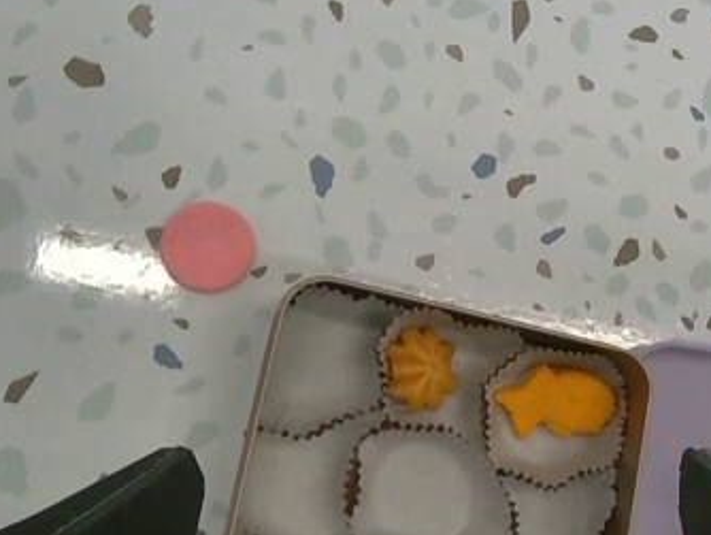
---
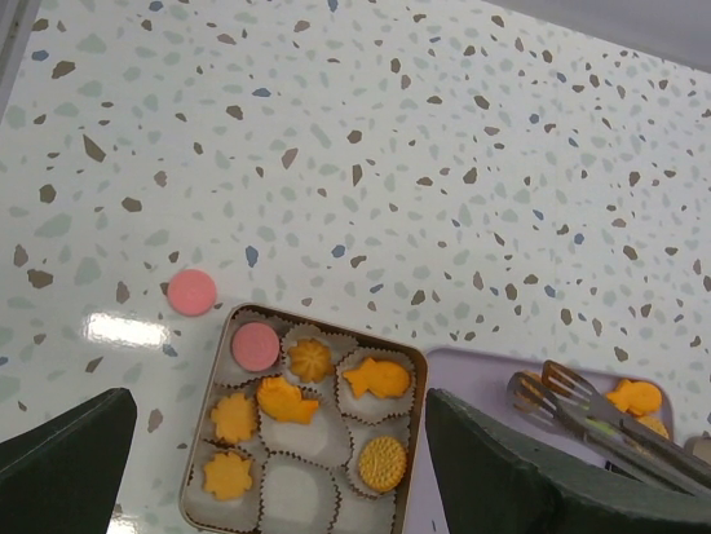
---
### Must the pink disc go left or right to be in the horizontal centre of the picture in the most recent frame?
Right

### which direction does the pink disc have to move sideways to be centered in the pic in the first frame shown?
Right

